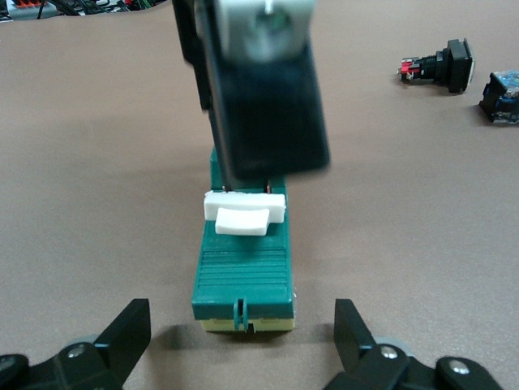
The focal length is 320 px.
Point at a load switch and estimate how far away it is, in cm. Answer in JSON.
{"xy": [243, 269], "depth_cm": 13.9}
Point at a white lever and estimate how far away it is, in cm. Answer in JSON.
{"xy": [243, 214], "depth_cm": 14.4}
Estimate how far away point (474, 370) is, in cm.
9.3
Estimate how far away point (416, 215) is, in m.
0.19
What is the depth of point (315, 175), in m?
0.23
